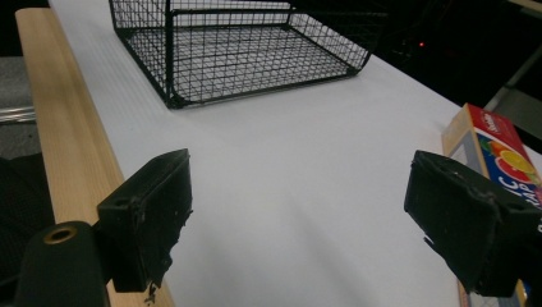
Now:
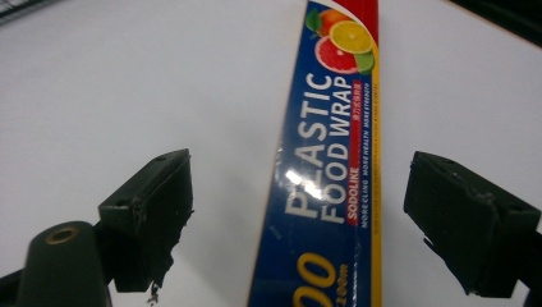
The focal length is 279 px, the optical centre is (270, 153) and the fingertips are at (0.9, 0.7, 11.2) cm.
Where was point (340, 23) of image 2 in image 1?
[505, 151]
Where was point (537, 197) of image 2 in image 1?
out of view
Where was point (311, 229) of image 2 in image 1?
out of view
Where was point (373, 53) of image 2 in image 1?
[538, 175]
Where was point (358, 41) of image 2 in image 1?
[523, 165]
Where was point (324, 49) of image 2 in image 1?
[501, 164]
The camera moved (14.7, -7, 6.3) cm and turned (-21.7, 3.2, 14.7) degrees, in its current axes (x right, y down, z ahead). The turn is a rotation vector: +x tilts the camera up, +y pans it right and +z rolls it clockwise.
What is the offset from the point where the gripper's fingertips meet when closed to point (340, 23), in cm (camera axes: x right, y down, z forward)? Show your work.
Match in image 1: (505, 151)
Lens distortion: small
Without the rotation = (505, 151) rotated by (21.7, -3.2, -14.7) degrees = (483, -22)
Parallax in x = 483 - 340 = 143 px
Pixels from centre = 483 - 270 = 213 px
Depth = (focal length · move right - pixels from centre · move ahead) / parallax = (279 · 14.7 - 213 · 6.3) / 143 = (4101.3 - 1341.9) / 143 = 2759.4 / 143 = 19.3 cm
Right of the camera = (x - centre x) · depth / focal length = (340 - 270) · 19.3 / 279 = 4.8 cm
Down from the camera = (y - centre y) · depth / focal length = (23 - 153) · 19.3 / 279 = -9.0 cm
From the fingertips = (right, down, depth) - fingertips = (4.8, -9.0, 19.3) - (0.9, 0.7, 11.2) = (3.9, -9.7, 8.1) cm
Between the fingers? no
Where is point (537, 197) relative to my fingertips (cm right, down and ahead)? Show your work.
Match in image 1: out of view, so can't triangulate
Depth by eye ≈ 20.3 cm
Right of the camera ≈ 19.6 cm
Down from the camera ≈ 3.3 cm
From the fingertips = (right, down, depth) - fingertips = (19.6, 3.3, 20.3) - (0.9, 0.7, 11.2) = (18.7, 2.6, 9.1) cm
Between the fingers? no
